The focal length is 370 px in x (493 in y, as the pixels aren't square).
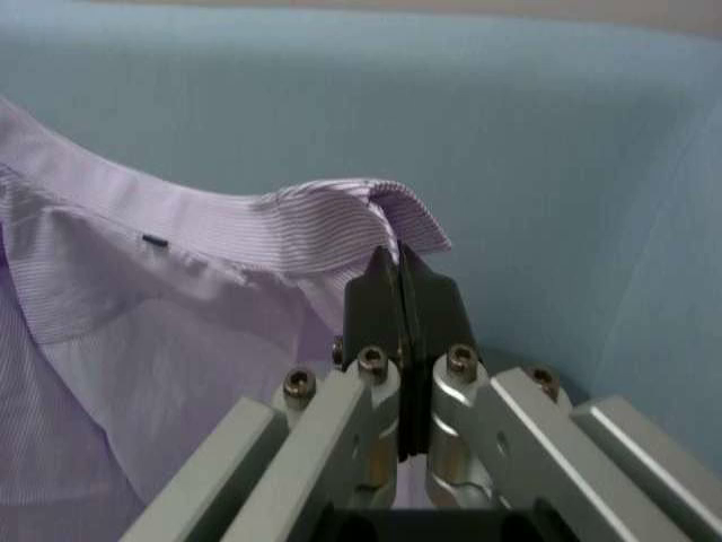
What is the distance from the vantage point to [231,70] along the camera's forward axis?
0.590 m

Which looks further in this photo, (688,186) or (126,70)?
(126,70)

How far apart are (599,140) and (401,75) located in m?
0.264

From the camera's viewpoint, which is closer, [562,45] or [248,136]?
[562,45]

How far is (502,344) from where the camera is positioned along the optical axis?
633 mm

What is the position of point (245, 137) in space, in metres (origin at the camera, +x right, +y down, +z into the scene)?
(-0.194, -0.174, 0.629)

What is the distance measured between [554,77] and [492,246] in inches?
7.57

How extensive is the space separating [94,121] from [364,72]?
0.578 metres

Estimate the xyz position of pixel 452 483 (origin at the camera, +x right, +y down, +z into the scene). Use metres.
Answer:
(0.025, 0.043, 0.098)

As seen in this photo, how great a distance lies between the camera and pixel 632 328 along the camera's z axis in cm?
48.1

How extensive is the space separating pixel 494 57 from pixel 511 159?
0.341ft

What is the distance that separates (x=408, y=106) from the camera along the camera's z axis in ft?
1.711

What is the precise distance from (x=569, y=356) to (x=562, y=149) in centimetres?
26.2

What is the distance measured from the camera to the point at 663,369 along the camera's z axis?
410 mm

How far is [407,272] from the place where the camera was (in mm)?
127

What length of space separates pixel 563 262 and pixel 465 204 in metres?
0.157

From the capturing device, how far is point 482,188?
0.533 metres

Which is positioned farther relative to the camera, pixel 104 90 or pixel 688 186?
pixel 104 90

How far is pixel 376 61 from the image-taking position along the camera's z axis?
0.519 metres

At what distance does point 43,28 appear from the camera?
2.270 ft

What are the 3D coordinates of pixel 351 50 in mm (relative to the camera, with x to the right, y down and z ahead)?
(-10, -242, 531)
